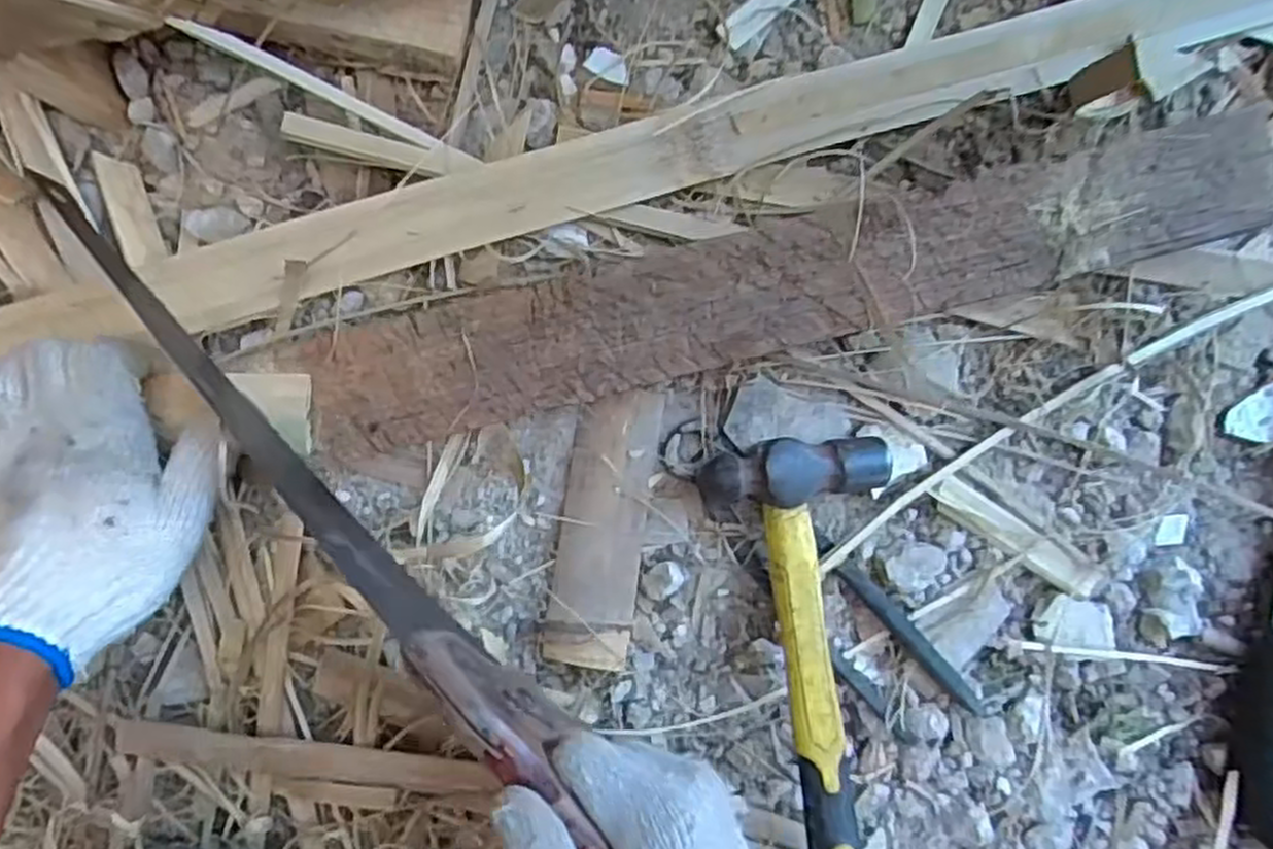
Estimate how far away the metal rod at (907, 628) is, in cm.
44.8
